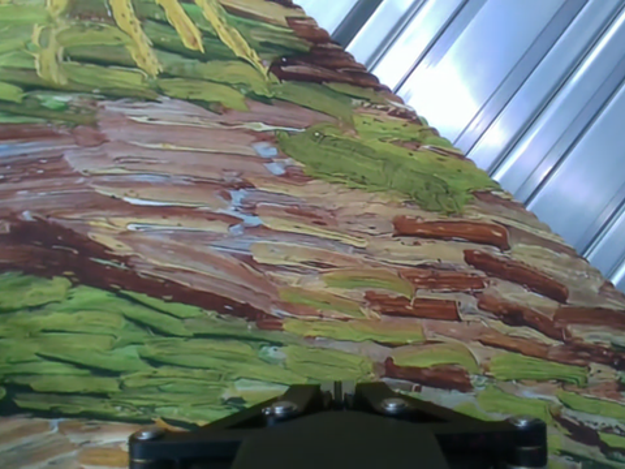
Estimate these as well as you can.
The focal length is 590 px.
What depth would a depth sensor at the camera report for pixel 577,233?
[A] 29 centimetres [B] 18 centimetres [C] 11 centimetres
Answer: A
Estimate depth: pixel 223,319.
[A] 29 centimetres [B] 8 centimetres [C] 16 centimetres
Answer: A
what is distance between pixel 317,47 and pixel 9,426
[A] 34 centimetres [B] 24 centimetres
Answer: B
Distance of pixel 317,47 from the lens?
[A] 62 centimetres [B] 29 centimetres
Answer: B
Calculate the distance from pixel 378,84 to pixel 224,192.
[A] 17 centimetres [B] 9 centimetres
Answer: B
